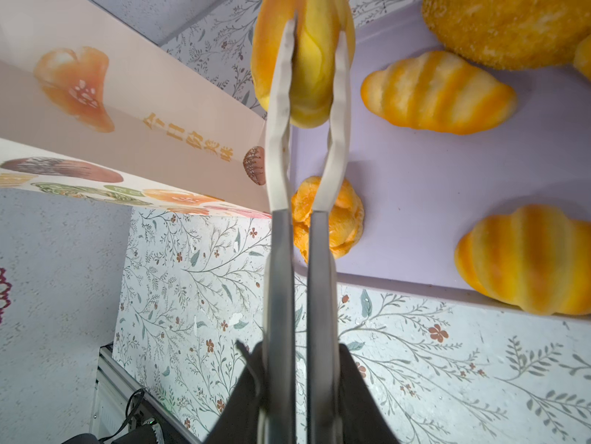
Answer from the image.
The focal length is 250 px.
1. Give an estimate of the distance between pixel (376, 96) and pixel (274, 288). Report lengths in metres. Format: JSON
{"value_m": 0.225}
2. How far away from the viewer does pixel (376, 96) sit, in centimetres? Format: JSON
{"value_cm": 23.7}
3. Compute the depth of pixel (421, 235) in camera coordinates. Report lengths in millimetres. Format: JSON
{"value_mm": 231}
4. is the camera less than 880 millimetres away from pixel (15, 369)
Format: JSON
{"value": true}
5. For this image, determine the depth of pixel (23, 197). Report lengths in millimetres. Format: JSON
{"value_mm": 522}
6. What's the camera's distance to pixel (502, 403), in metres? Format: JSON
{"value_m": 0.190}
